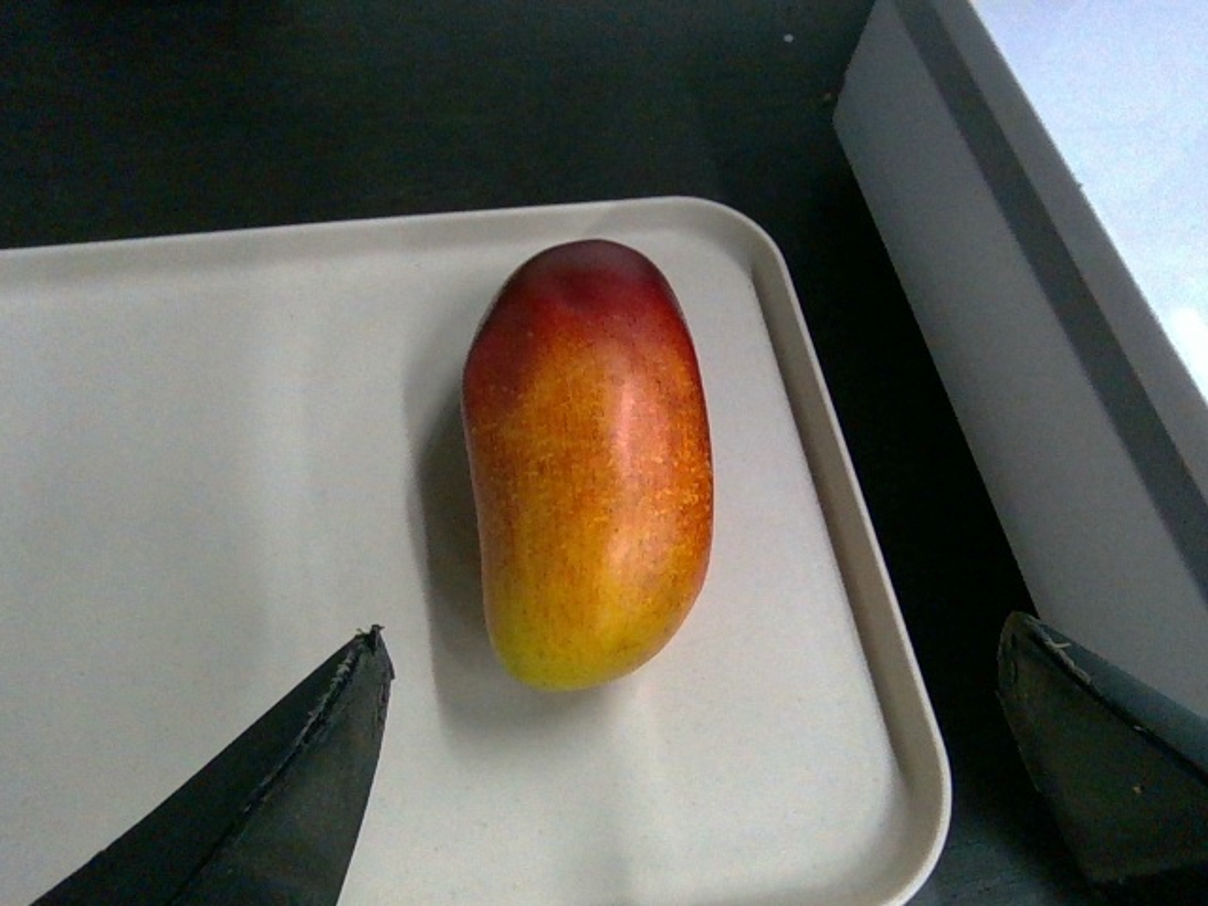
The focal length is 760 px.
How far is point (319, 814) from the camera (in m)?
0.080
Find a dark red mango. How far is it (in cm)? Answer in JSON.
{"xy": [587, 465], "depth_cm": 16.1}
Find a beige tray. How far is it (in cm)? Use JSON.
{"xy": [191, 472], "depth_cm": 21.3}
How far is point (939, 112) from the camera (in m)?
0.191
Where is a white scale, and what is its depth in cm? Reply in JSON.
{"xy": [1059, 284], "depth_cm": 15.6}
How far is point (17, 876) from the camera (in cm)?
16.9
